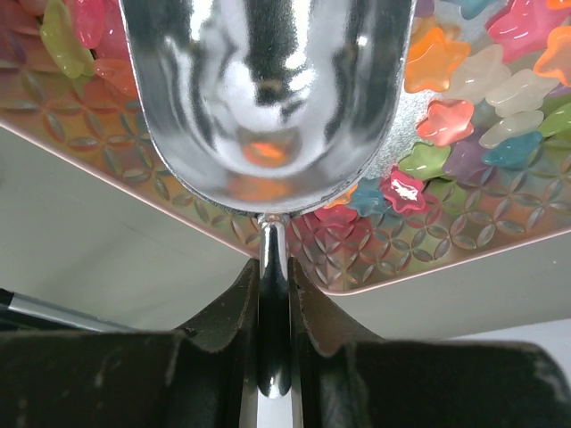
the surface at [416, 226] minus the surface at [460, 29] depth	6 centimetres
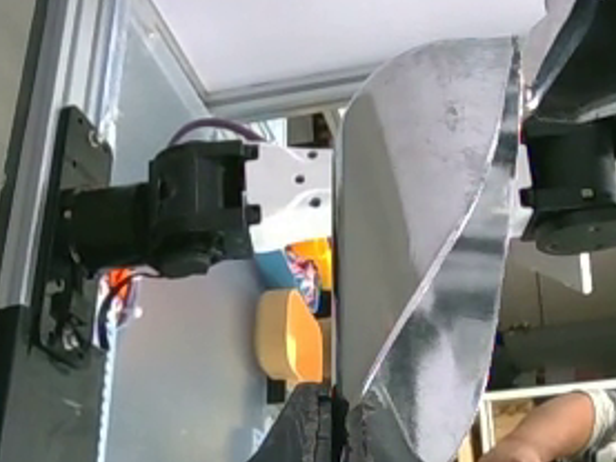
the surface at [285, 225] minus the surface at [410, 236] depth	46 centimetres
